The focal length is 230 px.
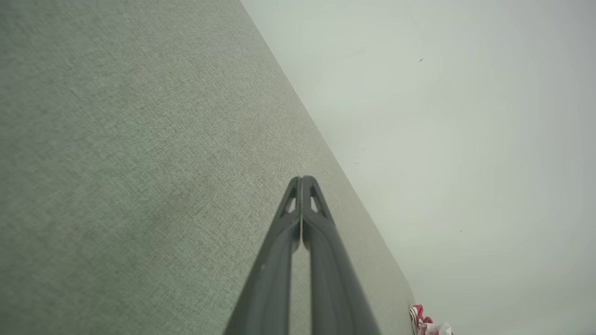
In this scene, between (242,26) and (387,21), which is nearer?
(242,26)

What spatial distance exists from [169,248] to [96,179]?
5.5cm

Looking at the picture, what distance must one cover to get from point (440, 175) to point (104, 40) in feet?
2.459

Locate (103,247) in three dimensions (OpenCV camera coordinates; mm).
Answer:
(-101, 36, 112)

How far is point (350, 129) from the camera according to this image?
2.029ft

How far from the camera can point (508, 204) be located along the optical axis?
0.665 metres

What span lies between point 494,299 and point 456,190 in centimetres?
49.0

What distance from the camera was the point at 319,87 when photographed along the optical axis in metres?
0.571

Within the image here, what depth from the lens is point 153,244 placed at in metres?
0.131

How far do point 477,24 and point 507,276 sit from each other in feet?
2.678

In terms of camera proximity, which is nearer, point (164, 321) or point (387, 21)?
point (164, 321)

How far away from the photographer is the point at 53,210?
100mm

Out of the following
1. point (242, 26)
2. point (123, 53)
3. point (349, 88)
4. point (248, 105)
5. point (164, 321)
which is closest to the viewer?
point (164, 321)

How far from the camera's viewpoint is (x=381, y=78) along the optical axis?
54.0 cm

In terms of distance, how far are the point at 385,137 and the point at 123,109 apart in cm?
59.4

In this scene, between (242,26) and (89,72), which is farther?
(242,26)

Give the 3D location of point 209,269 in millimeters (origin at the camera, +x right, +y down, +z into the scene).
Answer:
(-61, 63, 153)

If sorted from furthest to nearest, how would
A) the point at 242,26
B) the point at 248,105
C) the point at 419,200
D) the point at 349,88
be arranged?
the point at 419,200, the point at 349,88, the point at 242,26, the point at 248,105

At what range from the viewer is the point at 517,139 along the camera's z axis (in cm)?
55.8

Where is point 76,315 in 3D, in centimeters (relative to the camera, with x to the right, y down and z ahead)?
(-10.3, 6.4, 9.7)

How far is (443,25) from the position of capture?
0.462 metres

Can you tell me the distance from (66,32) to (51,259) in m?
0.134

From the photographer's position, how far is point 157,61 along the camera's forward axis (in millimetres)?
175
